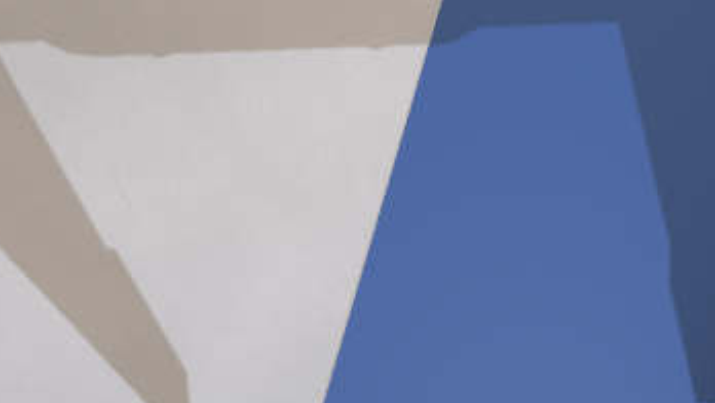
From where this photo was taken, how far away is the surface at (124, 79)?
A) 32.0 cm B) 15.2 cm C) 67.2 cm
B

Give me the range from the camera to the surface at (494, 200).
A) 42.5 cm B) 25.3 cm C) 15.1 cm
C

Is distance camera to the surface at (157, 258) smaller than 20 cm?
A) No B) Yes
B

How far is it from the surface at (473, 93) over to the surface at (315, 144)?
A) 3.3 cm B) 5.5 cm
A

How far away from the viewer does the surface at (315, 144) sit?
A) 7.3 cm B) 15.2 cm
B

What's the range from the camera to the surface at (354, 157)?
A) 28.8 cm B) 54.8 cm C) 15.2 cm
C

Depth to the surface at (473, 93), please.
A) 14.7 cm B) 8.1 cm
A

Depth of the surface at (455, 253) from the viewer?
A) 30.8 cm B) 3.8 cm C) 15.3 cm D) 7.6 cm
C

